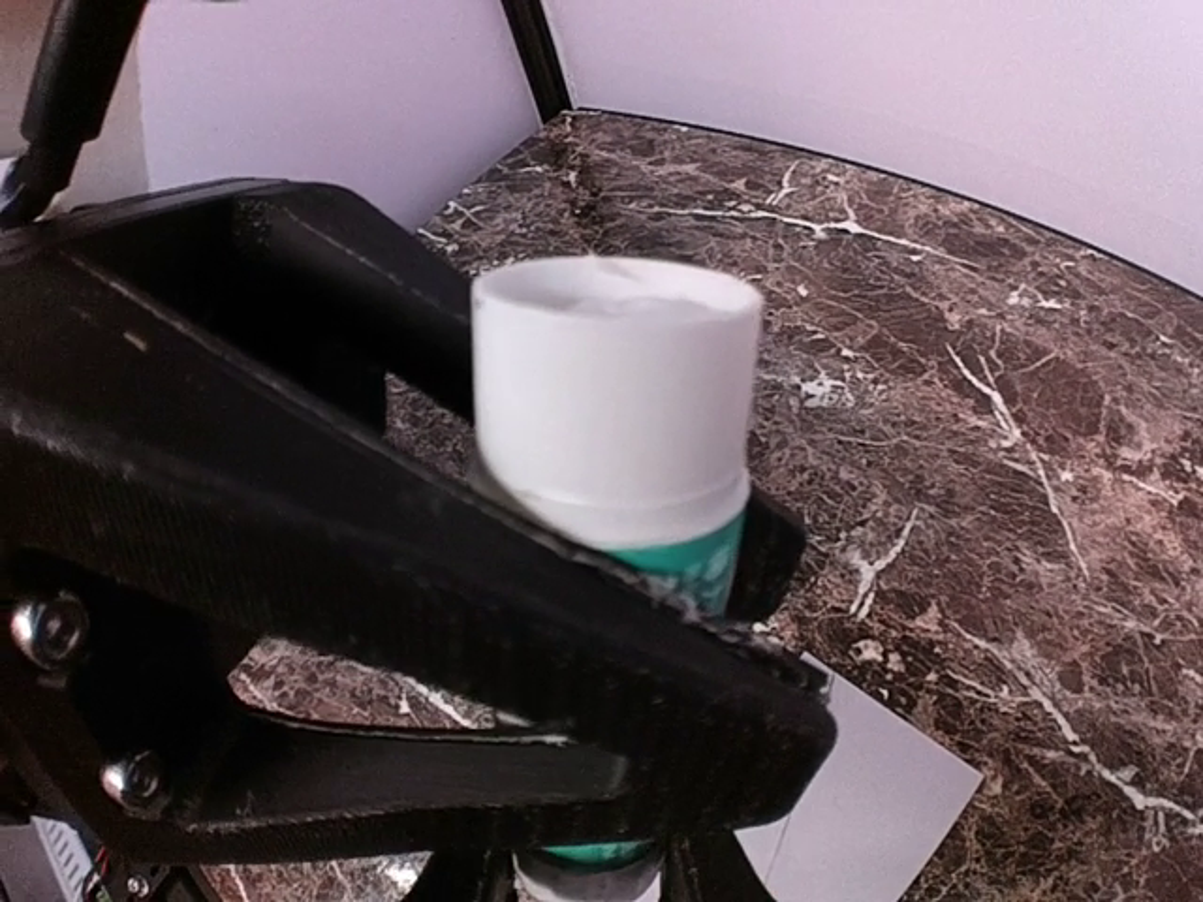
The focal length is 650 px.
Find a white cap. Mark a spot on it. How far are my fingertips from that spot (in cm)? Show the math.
Where the fingertips would meet: pixel (586, 779), depth ~ 9.4 cm
White cap: pixel (615, 361), depth ~ 4.3 cm
Forward = object depth - fingertip depth = 4.3 - 9.4 = -5.1 cm
Right of the fingertips ~ 0.2 cm
Down from the fingertips ~ -5.8 cm
Distance = sqrt(forward**2 + right**2 + down**2) = sqrt((-5.1)**2 + 0.2**2 + (-5.8)**2) = 7.7 cm
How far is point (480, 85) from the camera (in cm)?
59.1
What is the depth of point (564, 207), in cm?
52.9
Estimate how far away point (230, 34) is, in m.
0.377
